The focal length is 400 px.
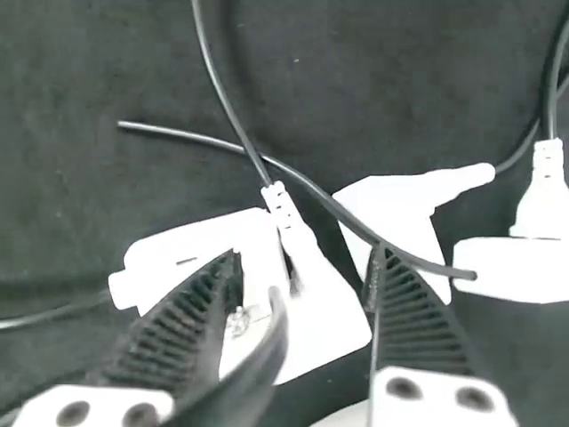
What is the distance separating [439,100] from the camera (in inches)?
6.15

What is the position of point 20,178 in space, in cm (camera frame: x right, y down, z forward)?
(-8.5, -1.0, 13.2)

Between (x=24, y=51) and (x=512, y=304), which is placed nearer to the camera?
(x=24, y=51)

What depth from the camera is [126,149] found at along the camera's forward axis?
0.14 metres

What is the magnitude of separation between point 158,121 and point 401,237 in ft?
0.30

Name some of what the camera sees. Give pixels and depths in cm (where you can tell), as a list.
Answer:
- white plug (289, 233): 12.4 cm
- white socket block (324, 311)

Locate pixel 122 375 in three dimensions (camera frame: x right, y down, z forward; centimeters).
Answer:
(-3.2, 3.4, 8.2)

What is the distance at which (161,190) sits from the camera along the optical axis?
0.14 m

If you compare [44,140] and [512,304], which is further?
[512,304]

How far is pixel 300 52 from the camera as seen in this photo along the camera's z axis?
145 millimetres

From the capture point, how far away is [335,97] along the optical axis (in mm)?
149

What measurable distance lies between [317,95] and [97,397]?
0.12 meters

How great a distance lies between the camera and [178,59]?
0.14m

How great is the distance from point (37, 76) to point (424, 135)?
0.450 ft

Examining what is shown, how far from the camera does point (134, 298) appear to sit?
129mm

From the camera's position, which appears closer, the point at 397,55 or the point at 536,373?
the point at 397,55

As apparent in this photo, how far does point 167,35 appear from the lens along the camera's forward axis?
0.14 m

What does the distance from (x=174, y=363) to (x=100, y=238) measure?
0.07 metres
